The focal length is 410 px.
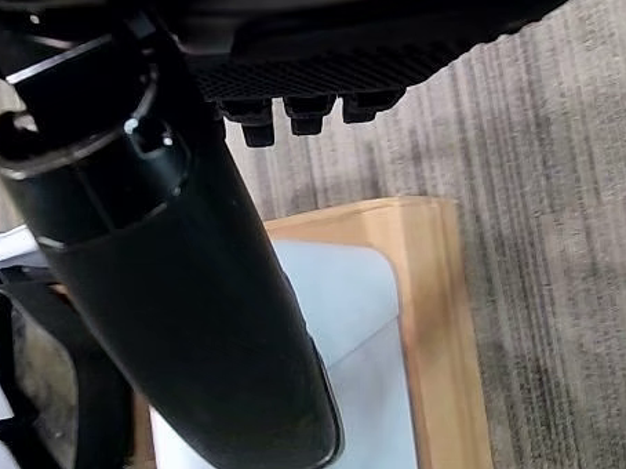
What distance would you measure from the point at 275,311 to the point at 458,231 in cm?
52.6

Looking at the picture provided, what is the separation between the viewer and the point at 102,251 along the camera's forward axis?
5.4 cm

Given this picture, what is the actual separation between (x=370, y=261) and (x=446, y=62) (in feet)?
1.25

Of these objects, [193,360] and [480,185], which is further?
[480,185]

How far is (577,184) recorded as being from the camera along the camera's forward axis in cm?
50.4

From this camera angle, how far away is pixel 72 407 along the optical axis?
0.831ft

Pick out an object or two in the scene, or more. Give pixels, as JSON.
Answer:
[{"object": "low wooden board", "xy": [437, 341]}]

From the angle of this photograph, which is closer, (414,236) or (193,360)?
(193,360)

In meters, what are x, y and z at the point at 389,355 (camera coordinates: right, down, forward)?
(0.078, 0.129, 0.449)

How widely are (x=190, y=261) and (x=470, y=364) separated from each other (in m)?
0.57

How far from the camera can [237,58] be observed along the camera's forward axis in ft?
0.23

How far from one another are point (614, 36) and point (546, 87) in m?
0.07

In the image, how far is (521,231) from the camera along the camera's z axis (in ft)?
1.74

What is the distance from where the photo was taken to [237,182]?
0.07m

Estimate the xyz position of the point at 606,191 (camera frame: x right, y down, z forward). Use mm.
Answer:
(313, -46, 492)

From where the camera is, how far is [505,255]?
0.54m

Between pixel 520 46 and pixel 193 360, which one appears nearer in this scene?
pixel 193 360

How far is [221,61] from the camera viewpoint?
7.0 centimetres
